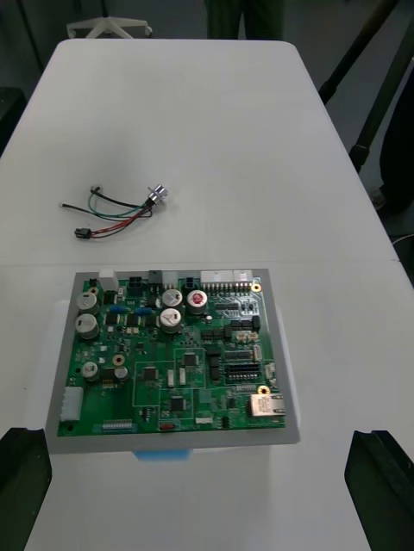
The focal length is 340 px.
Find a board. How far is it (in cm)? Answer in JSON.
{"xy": [224, 364], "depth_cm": 28.1}
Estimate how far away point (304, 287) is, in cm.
50.3
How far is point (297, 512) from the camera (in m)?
0.344
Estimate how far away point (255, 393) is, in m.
0.271
